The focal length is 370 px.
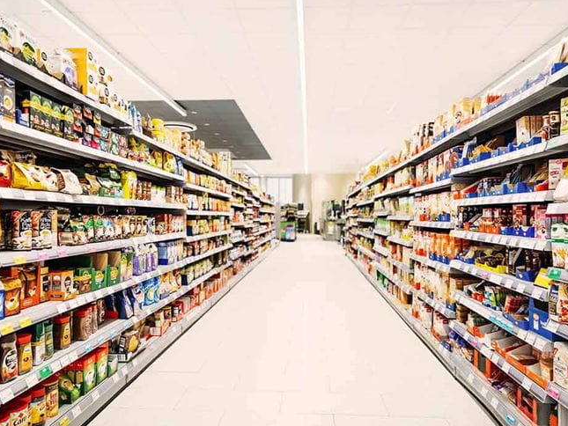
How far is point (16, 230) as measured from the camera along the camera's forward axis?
1951 millimetres

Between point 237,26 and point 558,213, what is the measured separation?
467 centimetres

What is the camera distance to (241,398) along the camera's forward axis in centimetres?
271

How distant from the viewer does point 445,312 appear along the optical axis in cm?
330

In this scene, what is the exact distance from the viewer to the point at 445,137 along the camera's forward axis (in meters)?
3.45

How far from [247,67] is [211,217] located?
275 centimetres

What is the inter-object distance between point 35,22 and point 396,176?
5.48 meters

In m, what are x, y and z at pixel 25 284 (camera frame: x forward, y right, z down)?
(2.05, -1.43, 0.40)

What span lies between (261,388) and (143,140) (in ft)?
7.70

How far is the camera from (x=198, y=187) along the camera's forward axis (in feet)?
16.6

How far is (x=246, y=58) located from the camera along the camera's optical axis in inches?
246

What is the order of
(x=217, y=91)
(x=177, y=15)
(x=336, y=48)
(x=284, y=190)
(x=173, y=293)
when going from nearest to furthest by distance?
(x=173, y=293) < (x=177, y=15) < (x=336, y=48) < (x=217, y=91) < (x=284, y=190)

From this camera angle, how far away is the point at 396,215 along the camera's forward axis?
18.5 feet

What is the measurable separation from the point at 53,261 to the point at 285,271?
6.82m

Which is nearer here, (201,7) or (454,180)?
(454,180)

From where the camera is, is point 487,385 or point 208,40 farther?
point 208,40

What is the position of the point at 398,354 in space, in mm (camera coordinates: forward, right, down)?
(3608, 1099, 1358)

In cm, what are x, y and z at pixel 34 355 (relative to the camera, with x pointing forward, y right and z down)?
(205, -138, 79)

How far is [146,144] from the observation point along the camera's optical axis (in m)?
3.59

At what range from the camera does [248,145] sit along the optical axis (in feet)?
46.3

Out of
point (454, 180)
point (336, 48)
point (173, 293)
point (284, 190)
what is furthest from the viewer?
point (284, 190)

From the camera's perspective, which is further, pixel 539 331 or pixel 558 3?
pixel 558 3

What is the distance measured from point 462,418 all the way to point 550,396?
0.72 m
